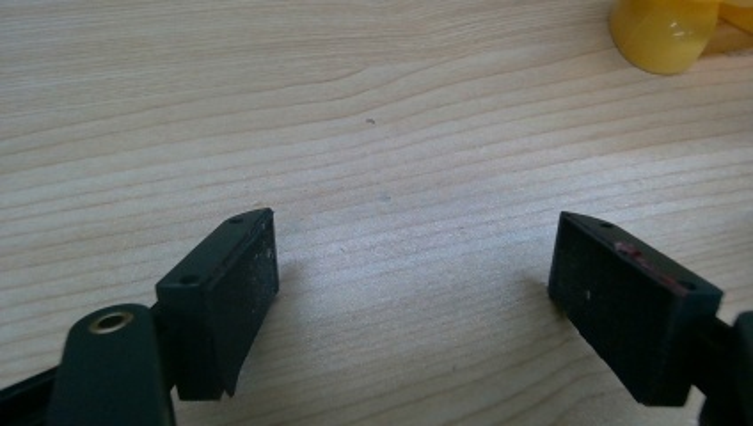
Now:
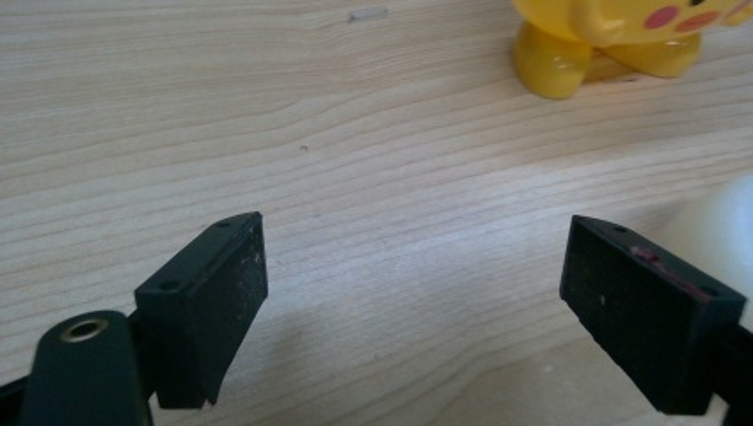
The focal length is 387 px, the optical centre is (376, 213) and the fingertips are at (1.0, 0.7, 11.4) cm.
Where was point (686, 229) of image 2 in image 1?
out of view
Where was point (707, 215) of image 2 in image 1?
out of view
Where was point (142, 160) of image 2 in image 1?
[195, 129]
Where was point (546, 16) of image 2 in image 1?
out of view
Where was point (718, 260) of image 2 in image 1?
out of view
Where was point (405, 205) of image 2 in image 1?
[487, 191]
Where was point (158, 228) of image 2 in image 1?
[211, 203]
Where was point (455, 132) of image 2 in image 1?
[544, 109]
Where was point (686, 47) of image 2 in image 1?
out of view
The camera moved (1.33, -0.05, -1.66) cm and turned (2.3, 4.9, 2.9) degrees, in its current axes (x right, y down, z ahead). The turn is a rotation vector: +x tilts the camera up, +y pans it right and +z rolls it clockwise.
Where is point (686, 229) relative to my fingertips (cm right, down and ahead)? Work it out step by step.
In image 1: out of view, so can't triangulate
Depth by eye ≈ 12.9 cm
Right of the camera = (x - centre x) × depth / focal length = (686 - 376) × 12.9 / 387 = 10.3 cm
Down from the camera = (y - centre y) × depth / focal length = (229 - 213) × 12.9 / 387 = 0.5 cm
Offset = (right, down, depth) - fingertips = (10.3, 0.5, 12.9) - (1.0, 0.7, 11.4) = (9.3, -0.2, 1.5) cm
Between the fingers? no
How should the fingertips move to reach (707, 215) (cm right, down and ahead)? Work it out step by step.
In image 1: out of view, so can't triangulate
Depth by eye ≈ 12.4 cm
Right of the camera = (x - centre x) × depth / focal length = (707 - 376) × 12.4 / 387 = 10.6 cm
Down from the camera = (y - centre y) × depth / focal length = (215 - 213) × 12.4 / 387 = 0.1 cm
Offset = (right, down, depth) - fingertips = (10.6, 0.1, 12.4) - (1.0, 0.7, 11.4) = (9.6, -0.6, 1.0) cm
Between the fingers? no
